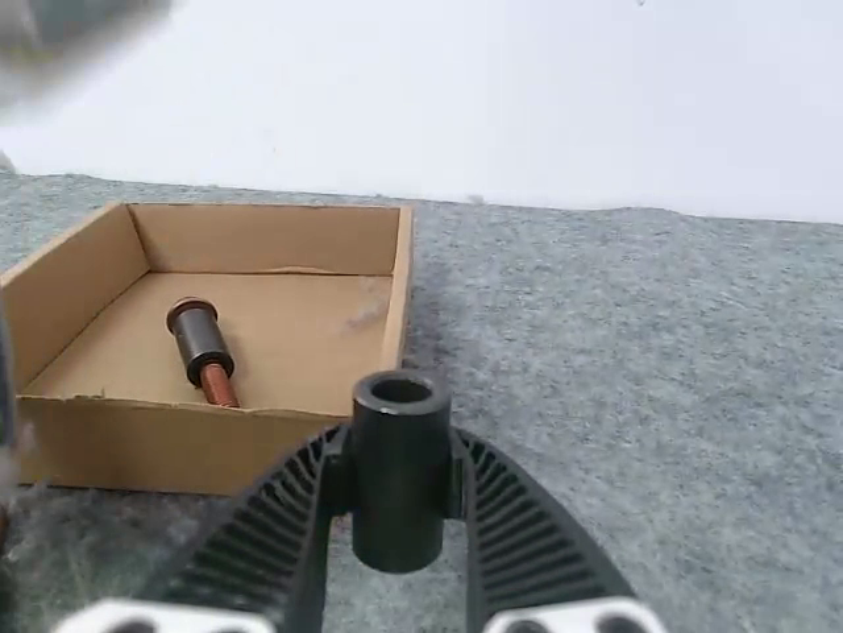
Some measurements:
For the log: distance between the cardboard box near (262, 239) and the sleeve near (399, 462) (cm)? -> 22.2 centimetres
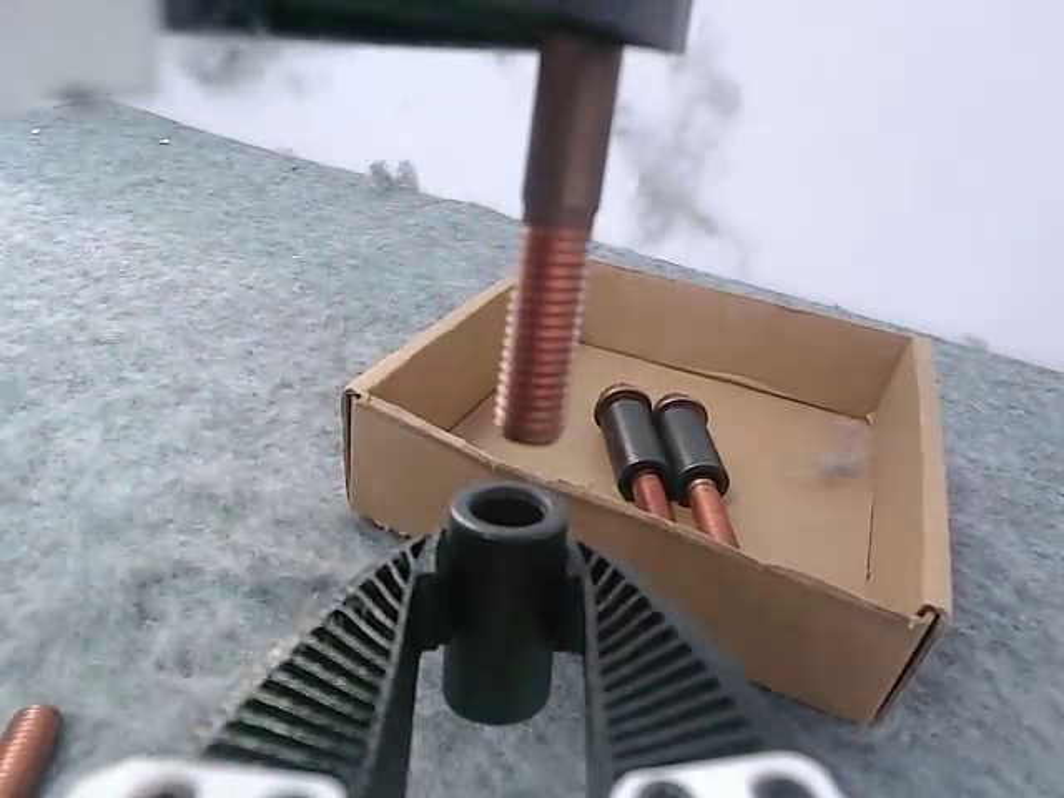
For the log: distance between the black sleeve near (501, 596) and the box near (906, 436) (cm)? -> 17.5 centimetres
